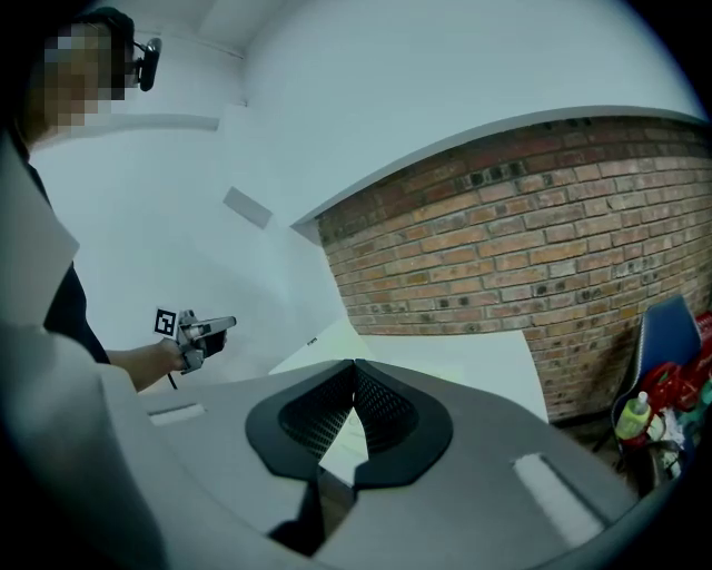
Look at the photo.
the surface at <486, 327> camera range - 543 mm
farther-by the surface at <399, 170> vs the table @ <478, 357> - 90 mm
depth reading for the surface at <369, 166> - 459 mm
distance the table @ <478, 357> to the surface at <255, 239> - 1055 mm
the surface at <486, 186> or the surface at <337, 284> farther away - The surface at <337, 284>
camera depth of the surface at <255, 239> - 736 mm
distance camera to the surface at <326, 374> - 84 mm
